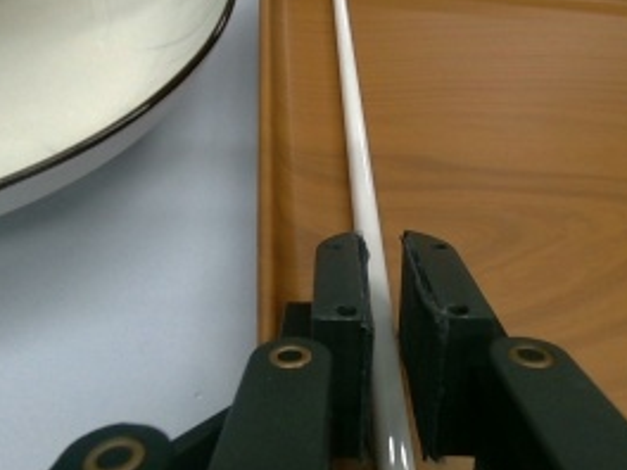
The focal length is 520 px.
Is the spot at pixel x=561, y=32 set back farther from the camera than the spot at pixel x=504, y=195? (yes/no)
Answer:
Yes
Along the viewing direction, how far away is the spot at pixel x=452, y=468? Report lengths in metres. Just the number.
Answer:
0.084
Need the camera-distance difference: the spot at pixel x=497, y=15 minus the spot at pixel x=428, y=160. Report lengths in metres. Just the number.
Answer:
0.049
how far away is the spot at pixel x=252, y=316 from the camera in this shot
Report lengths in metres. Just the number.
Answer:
0.114
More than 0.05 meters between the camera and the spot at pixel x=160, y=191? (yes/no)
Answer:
Yes
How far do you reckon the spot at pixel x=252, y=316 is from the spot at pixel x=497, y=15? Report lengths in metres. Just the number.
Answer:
0.152
